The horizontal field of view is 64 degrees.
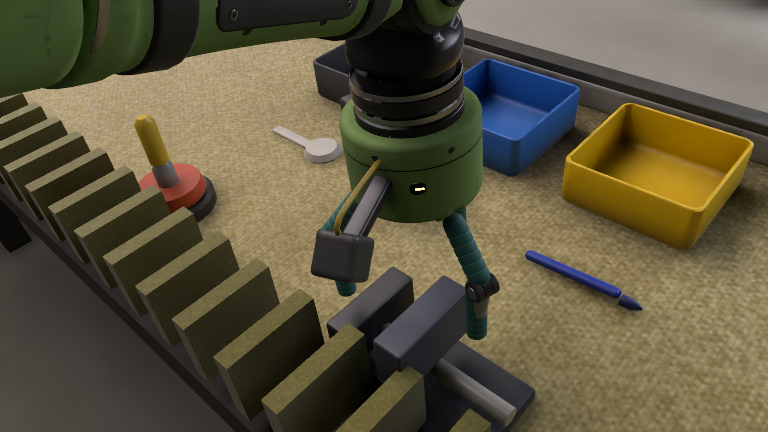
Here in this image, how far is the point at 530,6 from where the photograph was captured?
0.88 metres

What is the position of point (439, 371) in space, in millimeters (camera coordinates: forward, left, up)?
(435, -39, -111)

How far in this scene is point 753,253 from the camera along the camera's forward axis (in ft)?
1.77

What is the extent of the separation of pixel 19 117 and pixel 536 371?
63.1cm

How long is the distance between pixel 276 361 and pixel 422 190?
0.20m

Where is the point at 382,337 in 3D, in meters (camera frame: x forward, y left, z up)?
(0.404, 0.001, -0.080)

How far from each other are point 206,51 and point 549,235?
17.34 inches

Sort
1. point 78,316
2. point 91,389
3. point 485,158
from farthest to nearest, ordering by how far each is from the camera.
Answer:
point 78,316
point 91,389
point 485,158

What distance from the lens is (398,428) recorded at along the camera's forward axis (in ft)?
1.32

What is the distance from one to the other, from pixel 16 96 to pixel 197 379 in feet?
1.52

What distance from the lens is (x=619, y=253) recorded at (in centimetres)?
55.2

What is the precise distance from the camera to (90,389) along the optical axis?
1.48 meters

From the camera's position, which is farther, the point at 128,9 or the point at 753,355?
the point at 753,355

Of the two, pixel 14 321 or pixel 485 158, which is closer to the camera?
pixel 485 158

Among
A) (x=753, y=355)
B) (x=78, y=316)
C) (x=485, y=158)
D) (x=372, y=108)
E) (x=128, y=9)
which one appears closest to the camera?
(x=128, y=9)

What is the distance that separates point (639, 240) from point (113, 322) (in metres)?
1.46

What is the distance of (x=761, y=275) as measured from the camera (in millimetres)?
519

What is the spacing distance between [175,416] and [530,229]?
3.669 feet

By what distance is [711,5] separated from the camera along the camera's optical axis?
0.83m

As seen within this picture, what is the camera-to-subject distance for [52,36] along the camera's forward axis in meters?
0.13

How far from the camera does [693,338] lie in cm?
47.8

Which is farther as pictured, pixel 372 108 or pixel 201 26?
pixel 372 108

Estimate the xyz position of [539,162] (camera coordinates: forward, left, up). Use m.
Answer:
(0.663, -0.168, 0.058)
